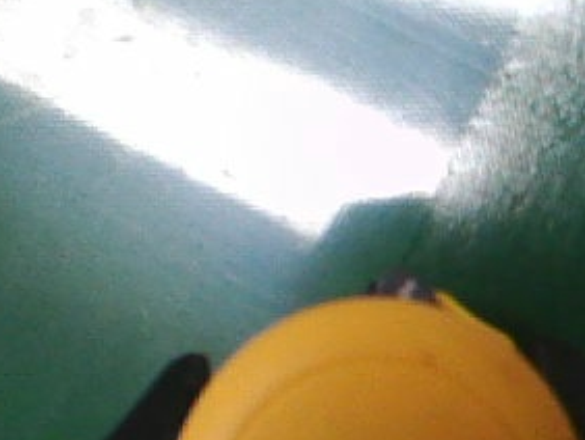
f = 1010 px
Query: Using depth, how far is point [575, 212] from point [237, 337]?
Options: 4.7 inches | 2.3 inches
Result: 2.3 inches
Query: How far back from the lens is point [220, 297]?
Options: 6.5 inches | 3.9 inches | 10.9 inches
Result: 6.5 inches
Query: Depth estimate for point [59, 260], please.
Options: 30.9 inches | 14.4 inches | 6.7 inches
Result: 6.7 inches
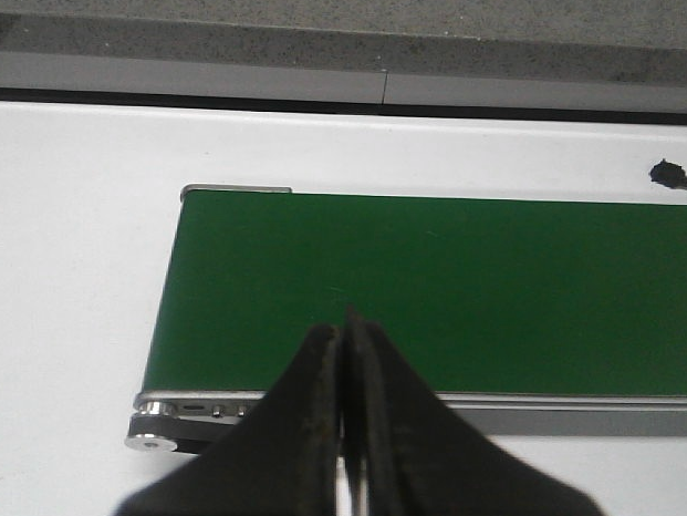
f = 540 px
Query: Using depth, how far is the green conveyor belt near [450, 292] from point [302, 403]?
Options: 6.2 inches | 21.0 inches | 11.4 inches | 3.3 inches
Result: 11.4 inches
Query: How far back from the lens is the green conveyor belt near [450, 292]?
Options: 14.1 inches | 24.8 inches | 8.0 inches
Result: 14.1 inches
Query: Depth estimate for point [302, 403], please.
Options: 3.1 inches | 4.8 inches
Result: 3.1 inches
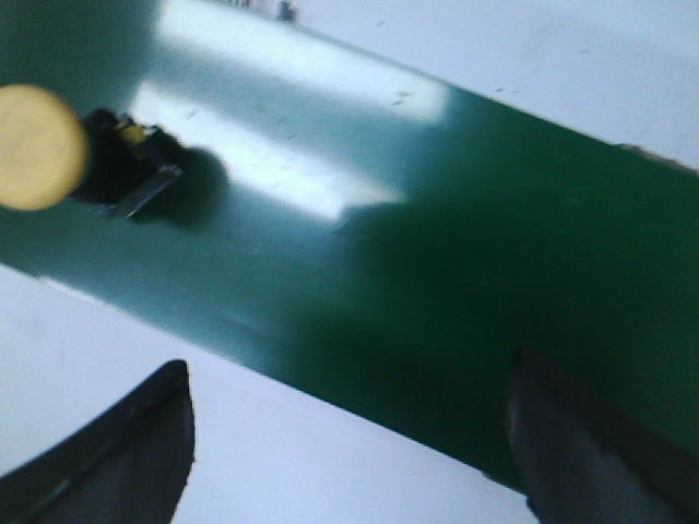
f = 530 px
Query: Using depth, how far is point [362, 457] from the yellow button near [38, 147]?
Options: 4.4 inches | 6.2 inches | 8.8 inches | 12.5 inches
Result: 8.8 inches
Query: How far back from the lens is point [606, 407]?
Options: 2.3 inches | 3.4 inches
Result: 3.4 inches
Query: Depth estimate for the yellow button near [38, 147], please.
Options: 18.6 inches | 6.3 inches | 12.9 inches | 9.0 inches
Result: 6.3 inches
